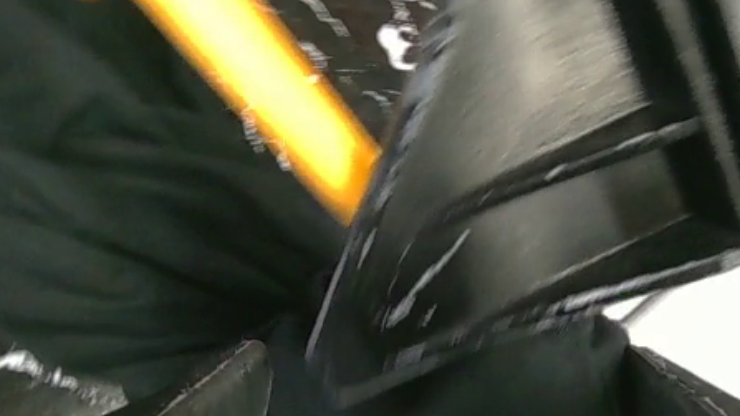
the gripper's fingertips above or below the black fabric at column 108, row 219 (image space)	below
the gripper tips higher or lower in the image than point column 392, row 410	higher
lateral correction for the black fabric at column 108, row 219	left by 6 inches
